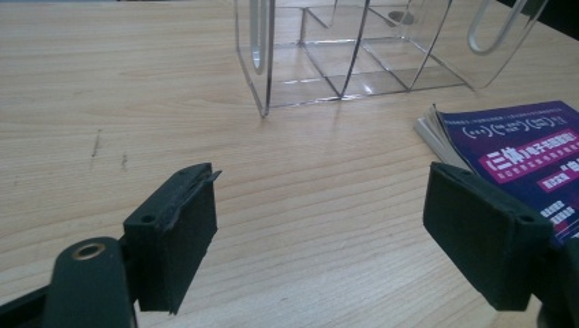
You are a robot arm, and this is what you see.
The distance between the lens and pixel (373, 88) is 31 cm.
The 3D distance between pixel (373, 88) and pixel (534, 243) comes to 26 cm.
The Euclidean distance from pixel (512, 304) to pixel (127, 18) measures 44 cm.
